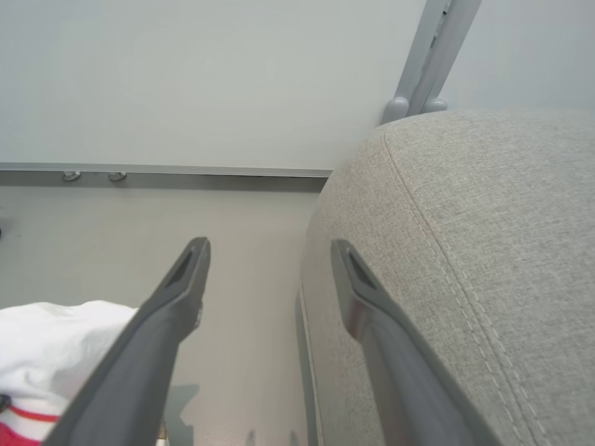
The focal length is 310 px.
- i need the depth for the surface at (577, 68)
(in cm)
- 54.0 centimeters
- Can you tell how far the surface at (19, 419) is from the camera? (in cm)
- 13.7 centimeters
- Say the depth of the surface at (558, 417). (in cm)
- 12.7 centimeters
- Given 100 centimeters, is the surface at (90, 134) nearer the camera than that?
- yes
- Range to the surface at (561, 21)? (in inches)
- 19.0 inches
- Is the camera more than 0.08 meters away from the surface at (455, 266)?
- yes
